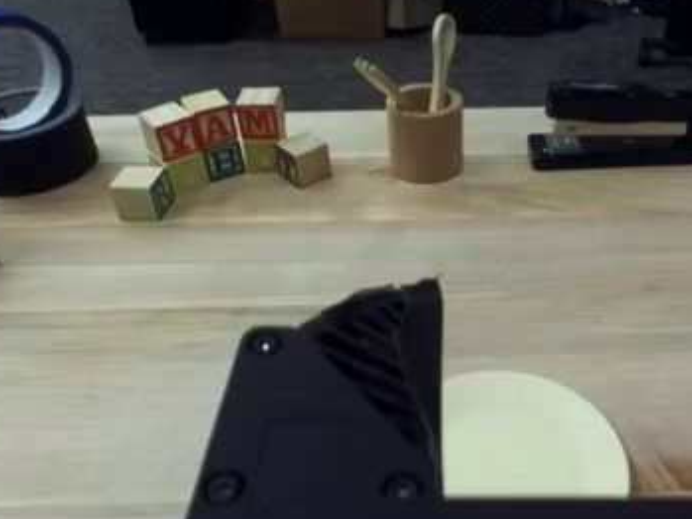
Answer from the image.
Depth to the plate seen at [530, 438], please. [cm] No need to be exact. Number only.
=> 35
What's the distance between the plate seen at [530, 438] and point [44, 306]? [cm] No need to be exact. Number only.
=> 31
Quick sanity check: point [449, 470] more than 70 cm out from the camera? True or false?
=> False.
